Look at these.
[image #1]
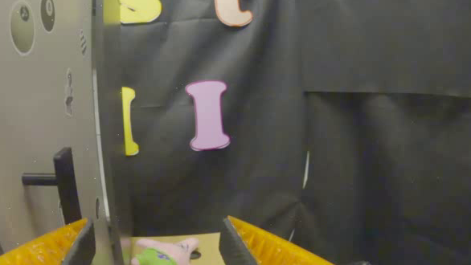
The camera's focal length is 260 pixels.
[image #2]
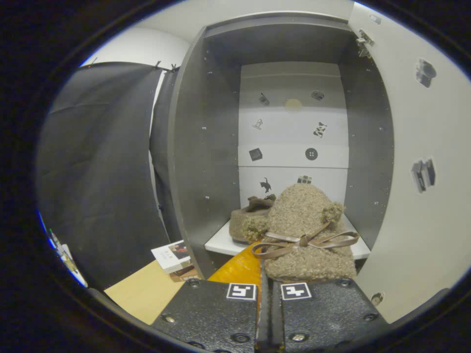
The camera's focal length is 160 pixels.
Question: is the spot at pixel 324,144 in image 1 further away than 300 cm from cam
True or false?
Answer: False

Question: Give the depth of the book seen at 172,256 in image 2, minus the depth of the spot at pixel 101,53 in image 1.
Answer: 11.4 cm

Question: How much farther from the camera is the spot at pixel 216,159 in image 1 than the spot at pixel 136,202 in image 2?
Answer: 24.7 cm

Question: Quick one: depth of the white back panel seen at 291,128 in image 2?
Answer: 42.8 cm

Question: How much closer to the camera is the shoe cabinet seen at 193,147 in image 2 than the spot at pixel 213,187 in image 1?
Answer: 82.3 cm

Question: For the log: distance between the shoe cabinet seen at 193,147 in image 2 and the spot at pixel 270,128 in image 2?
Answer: 26.1 cm

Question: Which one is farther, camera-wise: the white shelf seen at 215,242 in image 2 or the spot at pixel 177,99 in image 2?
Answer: The white shelf seen at 215,242 in image 2

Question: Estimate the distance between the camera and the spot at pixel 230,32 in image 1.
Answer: 103.0 cm

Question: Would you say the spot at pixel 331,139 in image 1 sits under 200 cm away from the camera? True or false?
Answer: True

